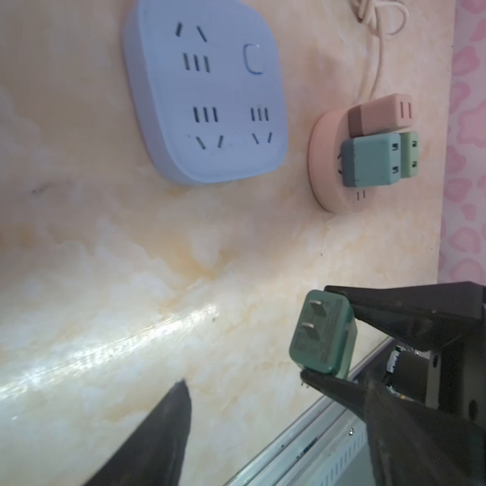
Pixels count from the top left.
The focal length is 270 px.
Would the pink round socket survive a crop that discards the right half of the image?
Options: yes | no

no

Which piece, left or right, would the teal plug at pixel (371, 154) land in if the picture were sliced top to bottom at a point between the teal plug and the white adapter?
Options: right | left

right

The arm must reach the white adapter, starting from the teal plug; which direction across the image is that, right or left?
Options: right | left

left

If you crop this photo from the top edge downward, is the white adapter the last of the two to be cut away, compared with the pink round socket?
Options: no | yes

no

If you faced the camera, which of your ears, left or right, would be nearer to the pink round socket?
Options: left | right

left

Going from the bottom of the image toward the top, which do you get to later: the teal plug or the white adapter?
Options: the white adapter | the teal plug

the white adapter

